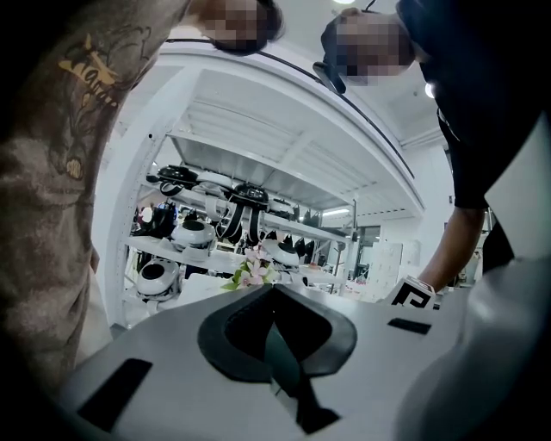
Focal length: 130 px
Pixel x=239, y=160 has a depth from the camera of 99.4 centimeters.
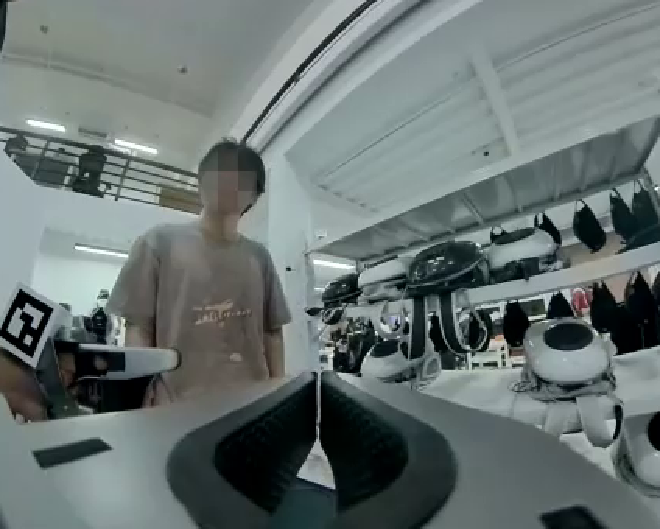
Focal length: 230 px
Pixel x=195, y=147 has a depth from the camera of 480.6 centimeters.
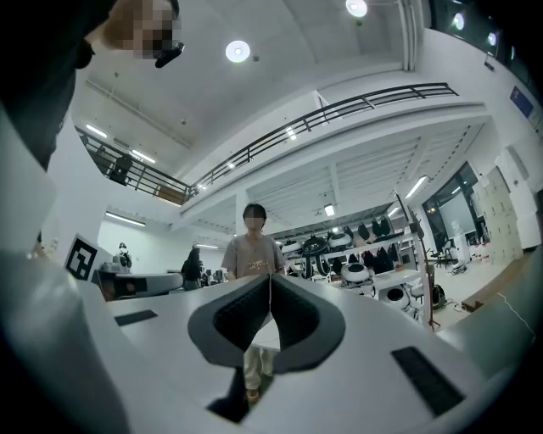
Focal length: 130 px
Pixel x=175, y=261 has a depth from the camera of 359.0 centimeters.
